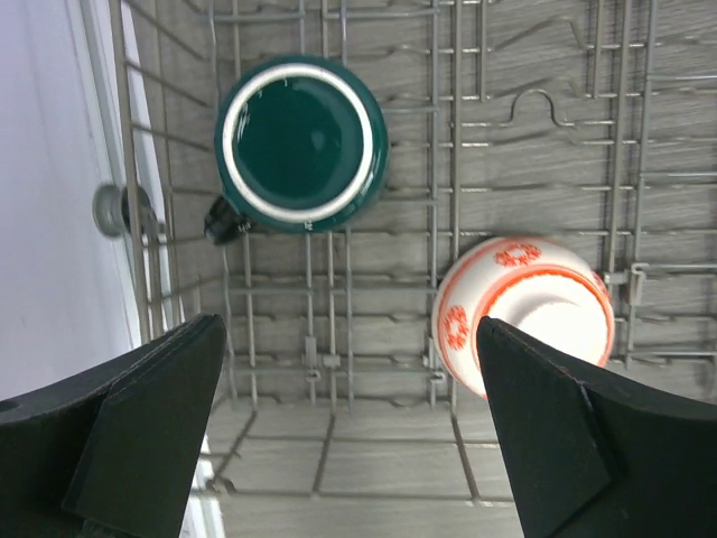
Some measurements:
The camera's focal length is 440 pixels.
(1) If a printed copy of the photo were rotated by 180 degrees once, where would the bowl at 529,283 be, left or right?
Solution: left
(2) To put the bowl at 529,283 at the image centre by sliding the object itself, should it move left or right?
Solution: left
